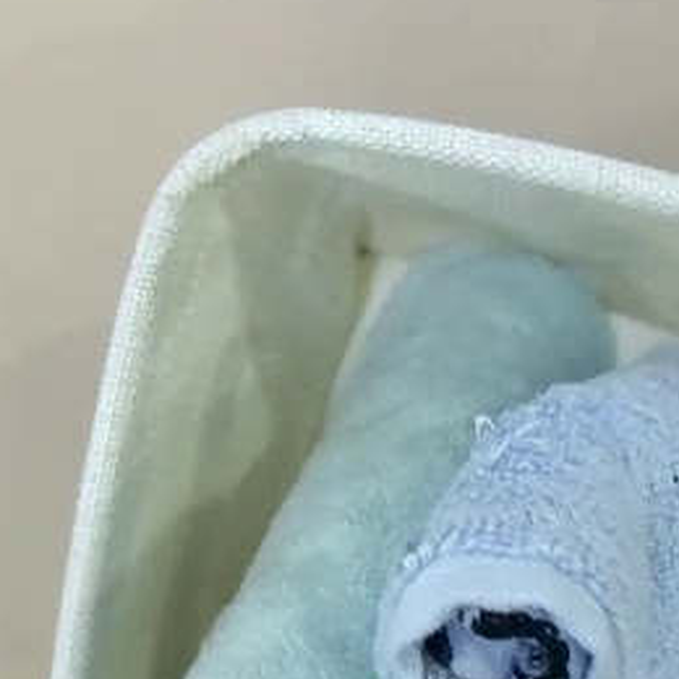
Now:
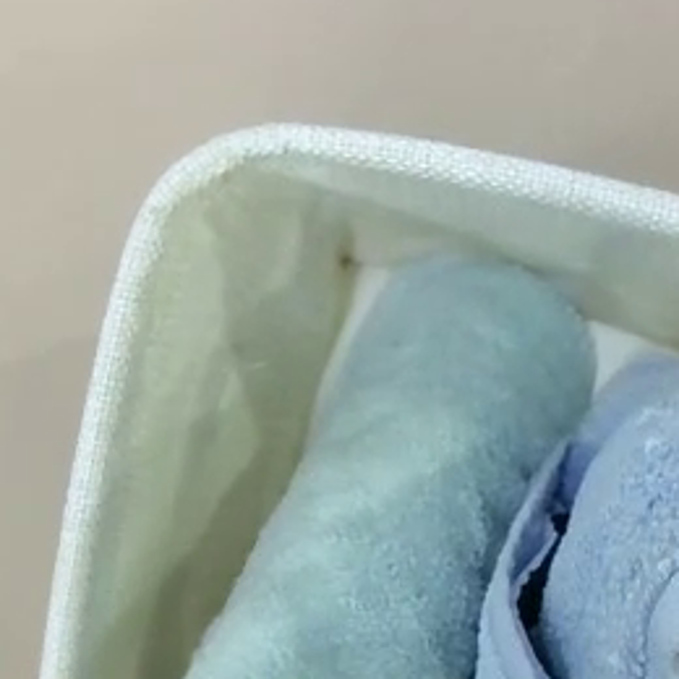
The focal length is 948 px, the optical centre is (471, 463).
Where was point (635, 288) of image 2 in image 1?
[660, 278]
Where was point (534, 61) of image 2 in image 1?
[553, 48]
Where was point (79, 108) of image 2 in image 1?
[91, 95]
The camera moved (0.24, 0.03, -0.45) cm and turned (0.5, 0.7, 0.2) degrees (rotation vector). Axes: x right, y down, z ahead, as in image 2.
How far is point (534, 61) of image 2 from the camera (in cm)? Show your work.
Match in image 1: (553, 48)
Lens distortion: too large to triangulate
Depth by eye ≈ 30.1 cm
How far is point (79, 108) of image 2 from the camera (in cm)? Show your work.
Match in image 1: (91, 95)
Lens distortion: too large to triangulate
Depth by eye ≈ 31.6 cm
